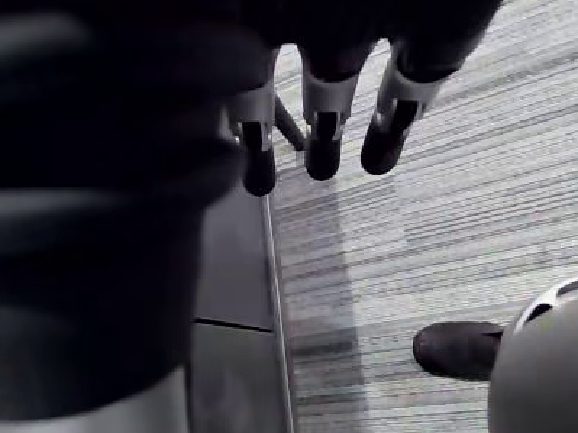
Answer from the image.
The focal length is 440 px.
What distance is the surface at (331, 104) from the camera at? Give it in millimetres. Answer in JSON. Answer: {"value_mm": 153}
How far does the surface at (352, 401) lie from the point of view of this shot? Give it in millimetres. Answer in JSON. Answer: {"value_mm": 612}
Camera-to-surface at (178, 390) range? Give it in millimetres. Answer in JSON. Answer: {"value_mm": 82}
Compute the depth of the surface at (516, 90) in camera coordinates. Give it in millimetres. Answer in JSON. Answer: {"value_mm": 648}
